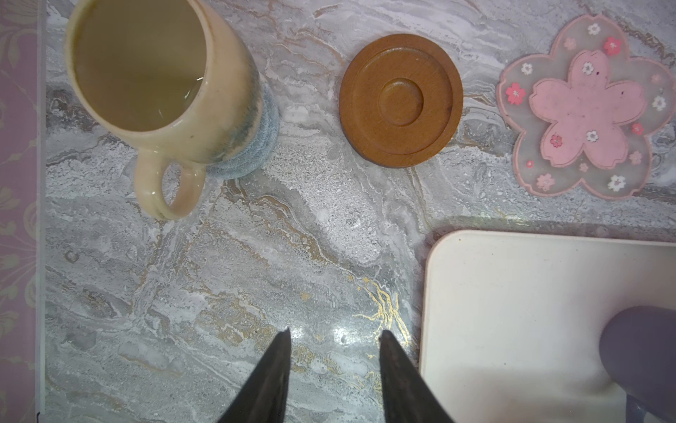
The z-distance from the camera to the spot at <340, 216> is two hundred twenty-seven millimetres.
The spot at <492, 104> and the spot at <110, 346> sit about four hundred thirty millimetres from each other.
The z-distance from the camera to the spot at <499, 213> is two hundred twenty-one millimetres.
The depth at the spot at <110, 346> is two hundred thirty-seven millimetres.
Measured point to point, the spot at <469, 61> and the spot at <340, 216> are one hundred seventy-nine millimetres apart.
The depth at the spot at <469, 61> is two hundred eighteen millimetres.
